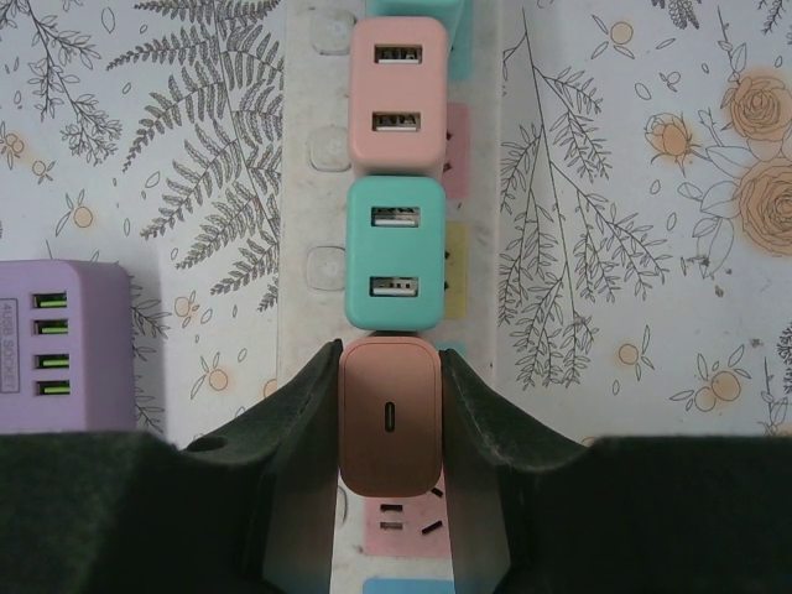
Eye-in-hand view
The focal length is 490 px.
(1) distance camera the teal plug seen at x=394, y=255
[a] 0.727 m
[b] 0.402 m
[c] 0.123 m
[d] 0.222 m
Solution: c
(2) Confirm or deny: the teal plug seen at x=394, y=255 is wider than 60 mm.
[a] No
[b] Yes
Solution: a
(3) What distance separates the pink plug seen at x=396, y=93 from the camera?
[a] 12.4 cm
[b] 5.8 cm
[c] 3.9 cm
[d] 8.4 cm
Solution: a
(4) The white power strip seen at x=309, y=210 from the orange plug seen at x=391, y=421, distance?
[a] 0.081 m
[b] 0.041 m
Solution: a
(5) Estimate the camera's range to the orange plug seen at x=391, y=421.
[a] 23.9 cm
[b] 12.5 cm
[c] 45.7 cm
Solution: b
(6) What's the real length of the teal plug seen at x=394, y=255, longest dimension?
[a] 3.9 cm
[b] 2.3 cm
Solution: a
